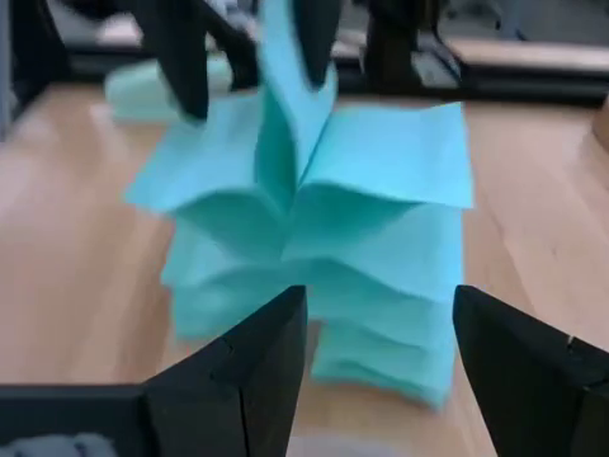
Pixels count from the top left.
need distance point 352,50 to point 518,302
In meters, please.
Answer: ~0.333 m
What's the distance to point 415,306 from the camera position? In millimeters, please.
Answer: ~193 mm
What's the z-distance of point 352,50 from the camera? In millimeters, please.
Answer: ~462 mm
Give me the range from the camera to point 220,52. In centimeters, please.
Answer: ~42.5 cm
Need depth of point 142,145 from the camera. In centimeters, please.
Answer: ~38.1 cm
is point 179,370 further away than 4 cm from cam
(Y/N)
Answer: Y
